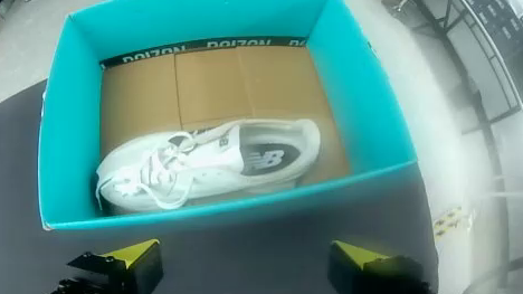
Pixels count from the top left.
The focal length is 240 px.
Sweeping a ruler's edge bottom-to-top across the picture, which object does it meet first, the shoe near column 162, row 170 or the teal shoebox near column 217, row 13?

the shoe

If I flick the shoe near column 162, row 170 sideways toward whichever left-or-right border of the image is closest, does it go right or left?

left

Turned upside down by a half turn, would the image show the shoe near column 162, row 170 in its left half?

no

